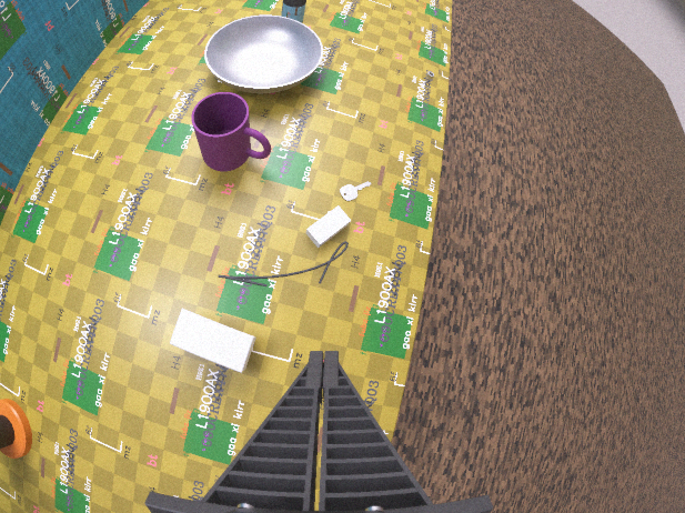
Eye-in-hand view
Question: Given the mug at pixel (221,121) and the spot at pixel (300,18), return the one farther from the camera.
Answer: The spot at pixel (300,18) is further away.

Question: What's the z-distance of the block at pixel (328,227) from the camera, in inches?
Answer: Somewhere near 17.0 in.

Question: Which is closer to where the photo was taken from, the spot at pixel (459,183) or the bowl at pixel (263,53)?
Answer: The bowl at pixel (263,53), I think.

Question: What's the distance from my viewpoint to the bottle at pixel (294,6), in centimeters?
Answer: I'd say 47.5 cm.

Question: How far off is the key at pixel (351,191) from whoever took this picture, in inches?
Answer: Depth: 18.4 in.

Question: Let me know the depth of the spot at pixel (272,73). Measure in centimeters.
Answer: About 49.3 cm.

